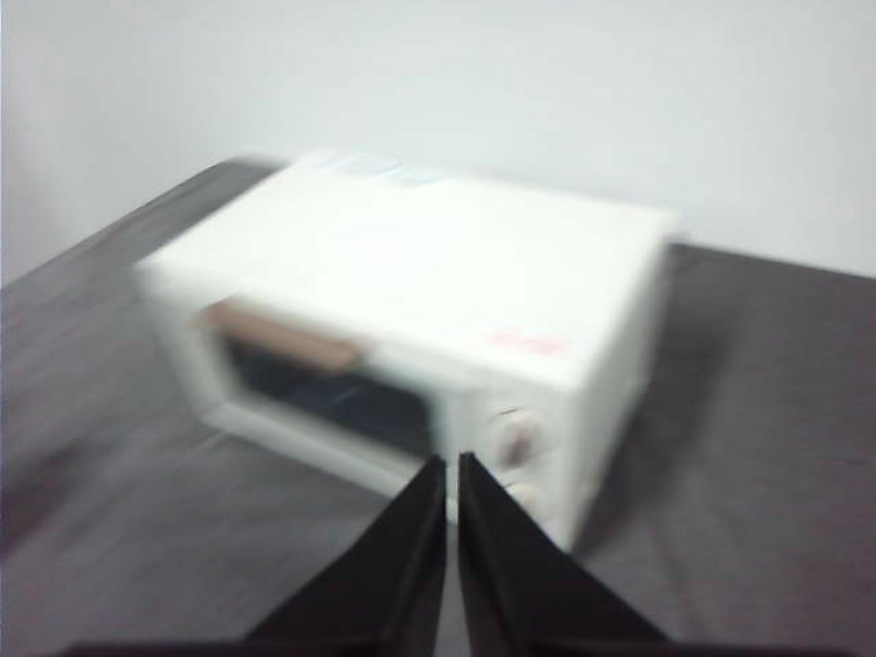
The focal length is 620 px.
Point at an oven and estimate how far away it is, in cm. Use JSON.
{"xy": [424, 344], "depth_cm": 38.7}
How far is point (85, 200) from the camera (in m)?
1.40
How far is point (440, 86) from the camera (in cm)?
81.3
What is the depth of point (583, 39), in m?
0.69
